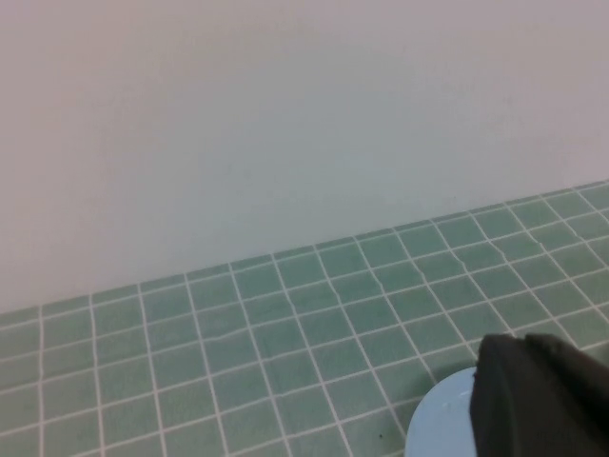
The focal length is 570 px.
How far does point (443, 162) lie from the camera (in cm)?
59.6

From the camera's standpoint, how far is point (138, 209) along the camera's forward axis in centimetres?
52.3

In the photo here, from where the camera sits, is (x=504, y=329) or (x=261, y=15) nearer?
(x=261, y=15)

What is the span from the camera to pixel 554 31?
0.515 metres

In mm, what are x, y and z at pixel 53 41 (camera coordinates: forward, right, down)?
(395, -166, -132)

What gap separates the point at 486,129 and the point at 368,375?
0.892 ft

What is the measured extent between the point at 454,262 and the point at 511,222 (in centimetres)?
9.4

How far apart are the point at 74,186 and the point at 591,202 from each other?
547 mm

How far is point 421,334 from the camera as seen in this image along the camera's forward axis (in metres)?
0.536

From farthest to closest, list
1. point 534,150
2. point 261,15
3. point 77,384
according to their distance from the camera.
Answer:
point 534,150 > point 77,384 > point 261,15

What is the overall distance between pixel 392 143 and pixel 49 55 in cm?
30.7

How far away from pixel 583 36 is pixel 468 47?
0.118 meters

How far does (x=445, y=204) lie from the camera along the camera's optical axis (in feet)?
2.114

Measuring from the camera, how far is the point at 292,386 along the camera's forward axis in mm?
501

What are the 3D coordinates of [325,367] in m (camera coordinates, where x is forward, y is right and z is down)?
(0.514, 0.025, 0.117)

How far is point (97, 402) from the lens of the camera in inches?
19.64

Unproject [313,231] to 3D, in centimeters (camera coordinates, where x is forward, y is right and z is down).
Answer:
(61.4, 1.7, -0.4)

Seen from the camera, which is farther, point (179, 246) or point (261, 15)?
point (179, 246)

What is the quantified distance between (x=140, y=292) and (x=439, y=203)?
335 millimetres

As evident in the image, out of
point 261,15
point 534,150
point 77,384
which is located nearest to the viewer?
point 261,15

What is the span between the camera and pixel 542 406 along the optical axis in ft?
0.276

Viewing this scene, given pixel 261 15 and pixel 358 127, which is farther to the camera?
pixel 358 127

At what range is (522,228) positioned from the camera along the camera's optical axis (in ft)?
2.078
